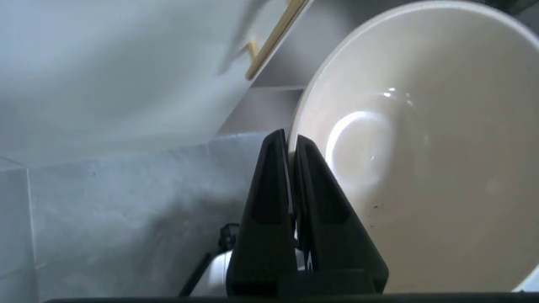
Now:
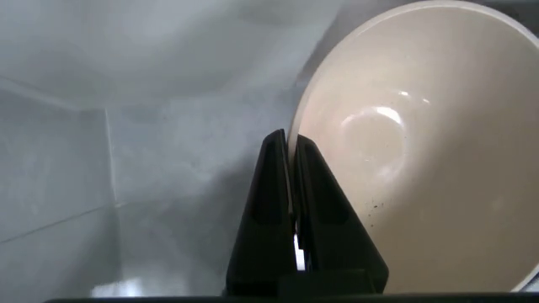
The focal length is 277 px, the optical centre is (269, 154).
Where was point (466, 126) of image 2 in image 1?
hidden
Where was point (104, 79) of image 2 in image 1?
[59, 141]
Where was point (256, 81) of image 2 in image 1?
[185, 137]
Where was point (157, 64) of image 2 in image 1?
[113, 128]
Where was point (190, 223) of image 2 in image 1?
[122, 272]
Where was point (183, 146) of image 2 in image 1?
[112, 198]
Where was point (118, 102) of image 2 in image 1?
[55, 160]
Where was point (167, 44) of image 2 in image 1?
[129, 115]
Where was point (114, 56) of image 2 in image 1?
[83, 124]
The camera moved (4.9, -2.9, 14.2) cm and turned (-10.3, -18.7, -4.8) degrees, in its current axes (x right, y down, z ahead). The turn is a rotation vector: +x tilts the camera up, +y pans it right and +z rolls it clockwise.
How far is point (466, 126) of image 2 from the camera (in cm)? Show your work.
Same point in image 1: hidden, so can't triangulate
Estimated depth: about 15.7 cm
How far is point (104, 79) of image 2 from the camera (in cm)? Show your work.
Same point in image 1: (59, 141)
Lens distortion: small
With the camera's turn undone = (59, 141) rotated by (10.3, 18.7, 4.8) degrees = (176, 84)
Shift in x = 176 - 104 = 72 px
Pixels from centre = 176 - 269 = -93 px
Depth = (focal length * move right - pixels from centre * move ahead) / shift = (277 * 4.9 - (-93) * 14.2) / 72 = (1357.3 - (-1320.6)) / 72 = 2677.9 / 72 = 37.2 cm
